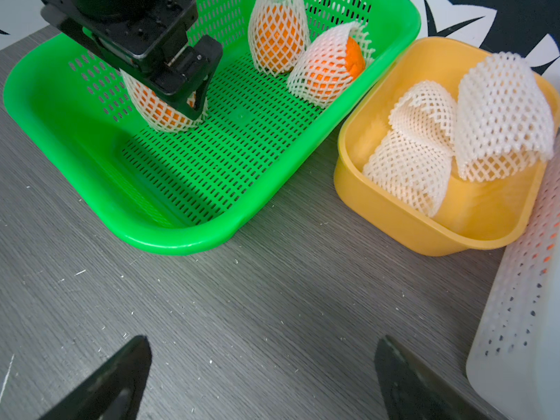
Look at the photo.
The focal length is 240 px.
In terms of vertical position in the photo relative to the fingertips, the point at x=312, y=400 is further down.
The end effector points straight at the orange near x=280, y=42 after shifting 0.6 inches to the right and 5.3 inches up.
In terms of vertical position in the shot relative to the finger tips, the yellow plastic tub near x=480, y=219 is further up.
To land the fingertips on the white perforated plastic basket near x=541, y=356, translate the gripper 5.2 inches to the right, 0.8 inches down and 0.4 inches forward.
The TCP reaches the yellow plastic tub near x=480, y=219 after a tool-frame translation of 8.2 inches to the right, 0.8 inches down and 5.6 inches forward.
